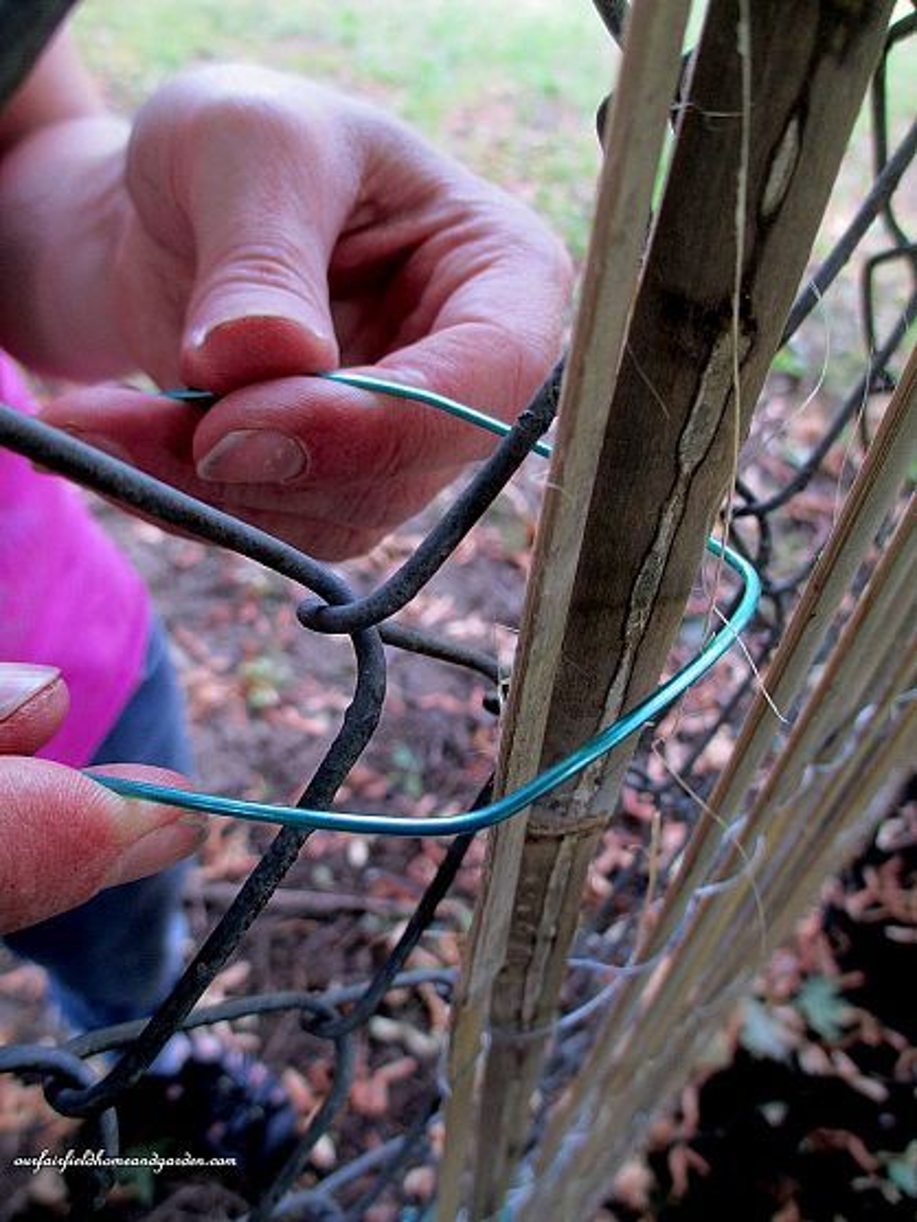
what is distance of point x=406, y=431 to the camera
Roughly is fine.
9 inches.

Find the depth of the bent wire at x=516, y=795. Roughly is fine.
7 inches or so.

Does point x=516, y=358 lie beyond 12 inches of the camera? Return a boolean.
false

For this image, determine the depth of point x=681, y=448. Roughly is fine.
Point x=681, y=448 sits about 7 inches away.

